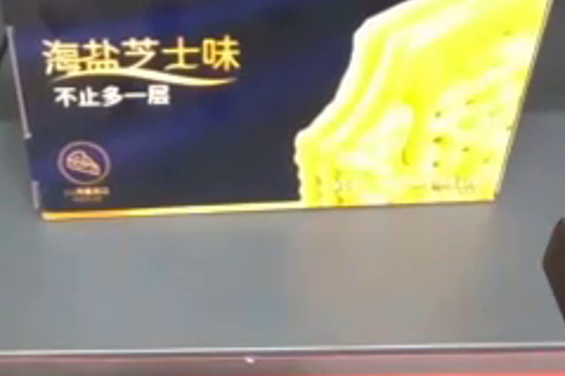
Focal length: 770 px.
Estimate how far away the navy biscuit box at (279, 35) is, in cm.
24.1
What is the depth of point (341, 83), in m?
0.25
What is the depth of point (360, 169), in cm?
27.3
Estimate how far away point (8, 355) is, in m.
0.23
